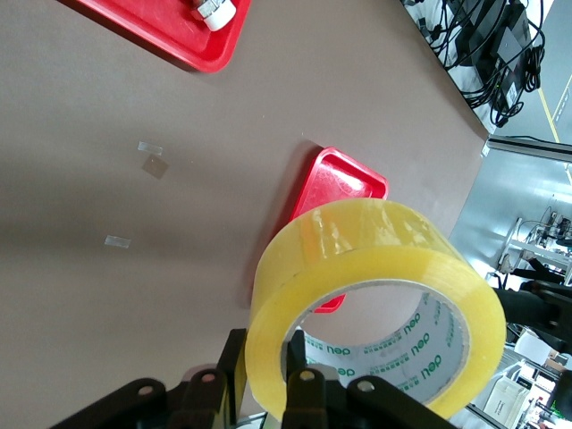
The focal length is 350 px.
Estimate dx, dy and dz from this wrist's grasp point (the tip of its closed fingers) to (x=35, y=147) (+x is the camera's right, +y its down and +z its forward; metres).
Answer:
(-0.266, -0.140, 0.209)

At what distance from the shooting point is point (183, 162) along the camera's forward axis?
49.3cm

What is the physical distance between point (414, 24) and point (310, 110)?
339 millimetres

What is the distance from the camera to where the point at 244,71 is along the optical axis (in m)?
0.51

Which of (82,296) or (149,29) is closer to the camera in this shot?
(149,29)

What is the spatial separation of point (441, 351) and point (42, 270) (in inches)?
17.76

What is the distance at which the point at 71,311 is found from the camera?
18.02 inches

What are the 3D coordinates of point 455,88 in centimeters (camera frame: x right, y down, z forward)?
(45.7, -35.5, 94.3)

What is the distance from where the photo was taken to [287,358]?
0.14m

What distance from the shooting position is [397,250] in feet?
0.41

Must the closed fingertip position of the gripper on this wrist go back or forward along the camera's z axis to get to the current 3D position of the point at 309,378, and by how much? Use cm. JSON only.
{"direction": "back", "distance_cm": 4.9}

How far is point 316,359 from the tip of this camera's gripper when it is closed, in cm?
3.7

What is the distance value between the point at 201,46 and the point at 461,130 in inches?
34.71

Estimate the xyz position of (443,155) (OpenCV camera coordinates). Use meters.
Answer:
(0.460, -0.188, 1.024)

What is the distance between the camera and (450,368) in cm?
15.5

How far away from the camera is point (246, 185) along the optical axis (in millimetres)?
582

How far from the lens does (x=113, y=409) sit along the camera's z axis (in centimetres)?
10.0

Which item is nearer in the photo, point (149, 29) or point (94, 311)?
point (149, 29)

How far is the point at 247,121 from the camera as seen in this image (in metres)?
0.54

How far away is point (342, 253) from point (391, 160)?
2.540 ft

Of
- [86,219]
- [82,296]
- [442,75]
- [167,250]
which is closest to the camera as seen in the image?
[86,219]

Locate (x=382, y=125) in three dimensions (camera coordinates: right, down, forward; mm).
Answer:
(209, -208, 775)

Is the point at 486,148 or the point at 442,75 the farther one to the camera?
the point at 486,148

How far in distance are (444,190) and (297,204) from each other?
2.181ft

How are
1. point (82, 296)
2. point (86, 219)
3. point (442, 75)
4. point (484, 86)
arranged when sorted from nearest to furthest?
point (86, 219) < point (82, 296) < point (442, 75) < point (484, 86)

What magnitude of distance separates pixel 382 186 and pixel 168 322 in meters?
0.54

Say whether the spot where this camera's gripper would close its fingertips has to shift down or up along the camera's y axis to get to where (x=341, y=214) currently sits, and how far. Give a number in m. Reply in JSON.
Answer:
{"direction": "up", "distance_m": 0.064}
